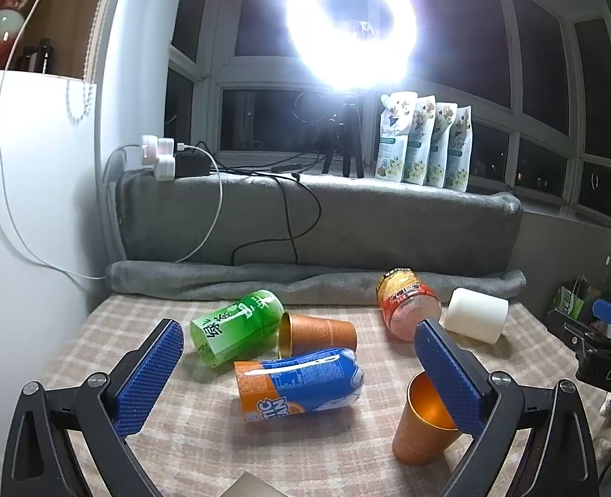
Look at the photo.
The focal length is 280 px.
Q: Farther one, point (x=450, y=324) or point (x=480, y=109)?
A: point (x=480, y=109)
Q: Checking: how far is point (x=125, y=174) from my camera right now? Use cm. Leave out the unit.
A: 41.8
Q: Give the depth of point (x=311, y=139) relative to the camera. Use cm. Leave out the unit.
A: 113.3
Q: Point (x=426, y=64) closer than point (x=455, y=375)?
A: No.
